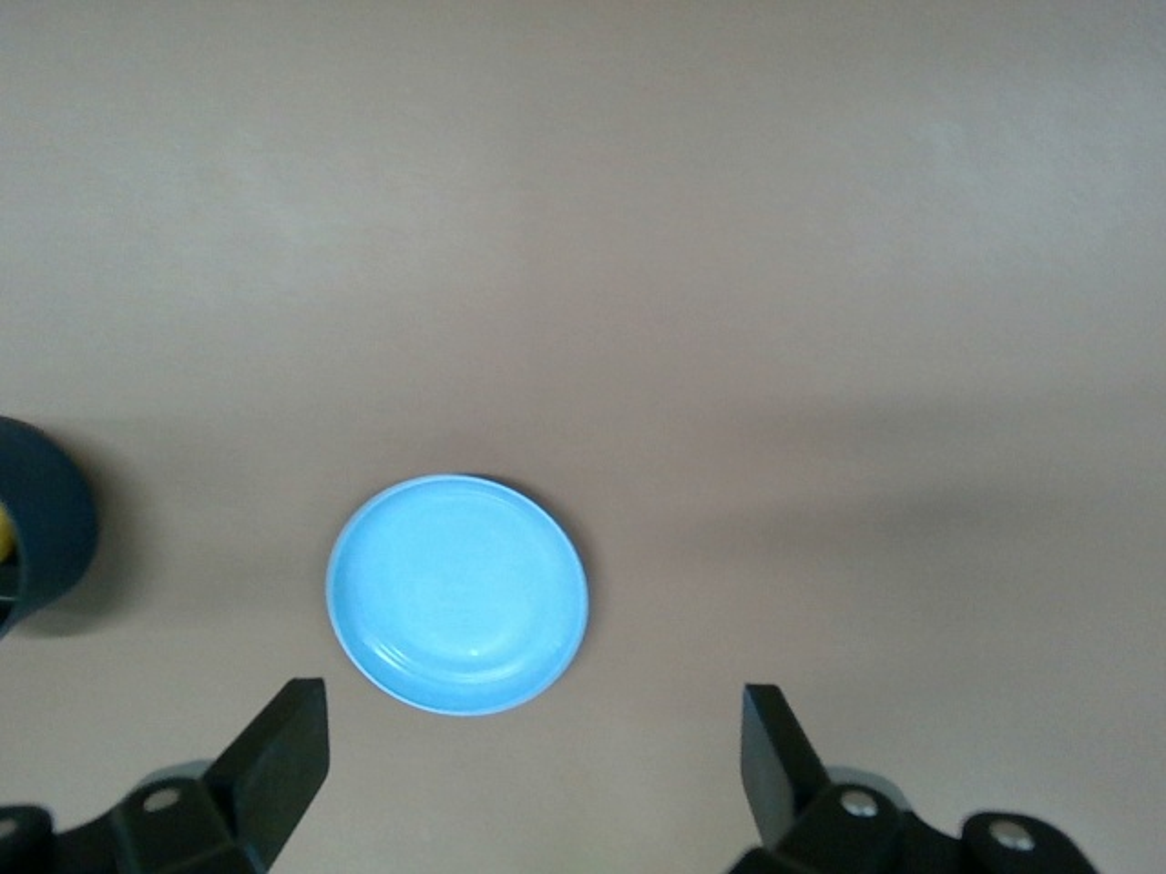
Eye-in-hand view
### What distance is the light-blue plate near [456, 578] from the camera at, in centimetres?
55.0 cm from the camera.

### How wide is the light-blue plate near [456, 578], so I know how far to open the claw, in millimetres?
I'd estimate 199 mm.

